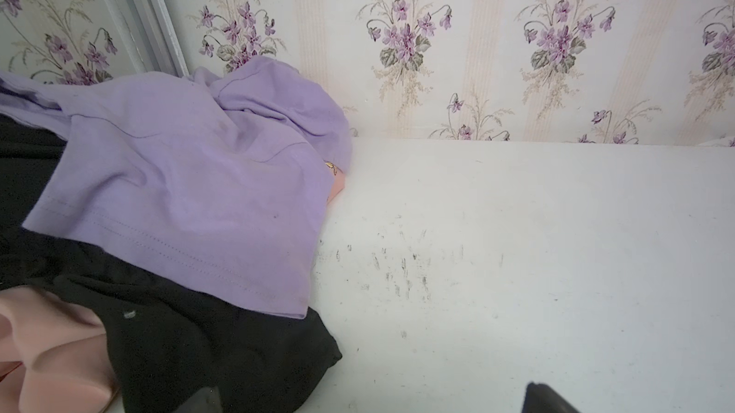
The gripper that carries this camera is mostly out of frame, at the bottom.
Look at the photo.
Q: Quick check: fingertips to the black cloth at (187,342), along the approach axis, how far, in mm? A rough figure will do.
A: 79 millimeters.
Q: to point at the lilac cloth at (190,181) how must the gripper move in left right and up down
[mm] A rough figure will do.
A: Adjust 142 millimeters to the left and 6 millimeters up.
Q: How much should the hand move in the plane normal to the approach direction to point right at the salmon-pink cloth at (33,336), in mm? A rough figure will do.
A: To center the salmon-pink cloth at (33,336) on the tool axis, the gripper moves 166 millimeters to the left and 27 millimeters down.
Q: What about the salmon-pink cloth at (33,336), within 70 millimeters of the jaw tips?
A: No.
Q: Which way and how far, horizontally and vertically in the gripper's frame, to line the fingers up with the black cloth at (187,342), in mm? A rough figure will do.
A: The in-plane displacement from the gripper axis to the black cloth at (187,342) amounts to 111 millimeters to the left and 56 millimeters down.
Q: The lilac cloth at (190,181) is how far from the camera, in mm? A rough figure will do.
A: 246 millimeters, roughly.
